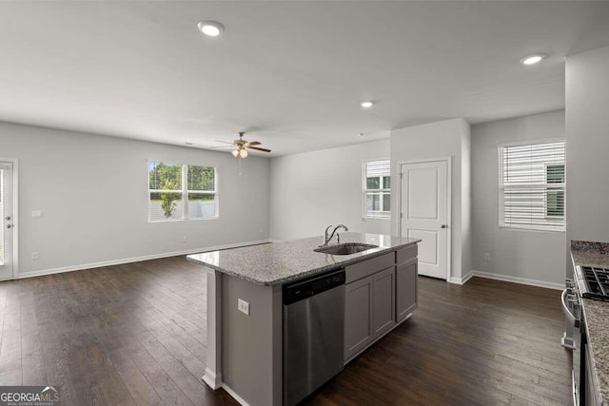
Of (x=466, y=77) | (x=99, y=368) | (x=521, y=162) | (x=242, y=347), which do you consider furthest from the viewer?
(x=521, y=162)

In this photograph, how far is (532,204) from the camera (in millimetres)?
4422

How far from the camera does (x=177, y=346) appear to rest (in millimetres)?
2646

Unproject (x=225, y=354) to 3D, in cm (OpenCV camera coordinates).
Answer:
(-57, 110, 205)

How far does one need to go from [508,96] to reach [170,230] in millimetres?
6885

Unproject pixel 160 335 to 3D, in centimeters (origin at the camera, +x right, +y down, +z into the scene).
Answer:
(-147, 135, 286)

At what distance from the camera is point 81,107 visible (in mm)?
3973

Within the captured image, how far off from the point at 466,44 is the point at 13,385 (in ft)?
14.6

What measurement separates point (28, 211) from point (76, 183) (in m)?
0.84

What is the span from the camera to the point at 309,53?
2.52 meters

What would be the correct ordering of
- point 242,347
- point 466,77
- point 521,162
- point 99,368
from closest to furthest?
point 242,347
point 99,368
point 466,77
point 521,162

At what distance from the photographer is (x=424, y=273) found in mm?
4934

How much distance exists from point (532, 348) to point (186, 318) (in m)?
3.55

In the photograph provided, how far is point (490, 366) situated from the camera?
91.4 inches

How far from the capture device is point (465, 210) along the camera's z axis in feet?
15.3

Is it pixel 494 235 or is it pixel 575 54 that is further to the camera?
pixel 494 235

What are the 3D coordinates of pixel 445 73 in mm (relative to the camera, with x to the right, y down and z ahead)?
(1476, -1352, 2932)

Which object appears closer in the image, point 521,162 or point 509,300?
point 509,300

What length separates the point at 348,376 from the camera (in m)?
2.21

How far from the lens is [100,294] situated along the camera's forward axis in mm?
4023

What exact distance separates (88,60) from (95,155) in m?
3.69

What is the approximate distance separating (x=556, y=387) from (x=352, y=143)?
5.38 m

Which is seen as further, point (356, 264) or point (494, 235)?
point (494, 235)
